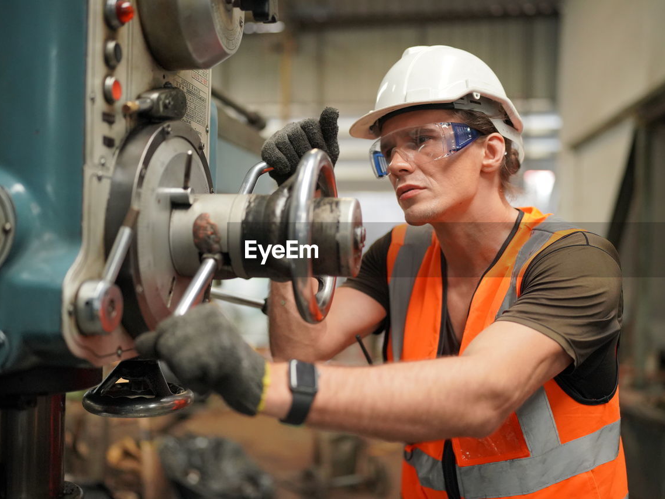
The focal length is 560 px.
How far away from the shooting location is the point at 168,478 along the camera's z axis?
2.83 meters

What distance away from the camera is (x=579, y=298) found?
36.7 inches

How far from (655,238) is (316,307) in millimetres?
3335

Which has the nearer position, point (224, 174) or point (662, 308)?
point (224, 174)

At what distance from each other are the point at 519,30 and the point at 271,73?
2422 mm

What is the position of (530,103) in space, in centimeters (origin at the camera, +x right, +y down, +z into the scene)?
(189, -138, 531)

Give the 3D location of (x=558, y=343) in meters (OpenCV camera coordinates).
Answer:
(0.36, 0.15, 0.88)

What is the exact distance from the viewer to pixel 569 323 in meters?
0.91

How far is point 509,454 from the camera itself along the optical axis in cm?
104

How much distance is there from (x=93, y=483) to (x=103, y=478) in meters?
2.22

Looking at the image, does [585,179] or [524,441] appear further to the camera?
[585,179]

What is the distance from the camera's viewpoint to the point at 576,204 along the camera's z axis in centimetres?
508

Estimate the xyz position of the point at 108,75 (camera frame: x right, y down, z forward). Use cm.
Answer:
(-27, -21, 67)

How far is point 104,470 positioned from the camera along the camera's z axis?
2972mm

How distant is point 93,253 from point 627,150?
147 inches

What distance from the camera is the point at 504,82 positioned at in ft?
16.5

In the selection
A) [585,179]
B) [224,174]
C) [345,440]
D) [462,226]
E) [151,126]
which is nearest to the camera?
[151,126]

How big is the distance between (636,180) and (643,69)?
25.8 inches

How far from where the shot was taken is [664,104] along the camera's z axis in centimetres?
302

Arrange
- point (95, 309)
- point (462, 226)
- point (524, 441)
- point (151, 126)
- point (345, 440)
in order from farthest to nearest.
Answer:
point (345, 440), point (462, 226), point (524, 441), point (151, 126), point (95, 309)

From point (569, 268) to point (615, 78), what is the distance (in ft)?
11.3

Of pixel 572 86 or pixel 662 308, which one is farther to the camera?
pixel 572 86

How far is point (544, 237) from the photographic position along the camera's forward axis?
3.66ft
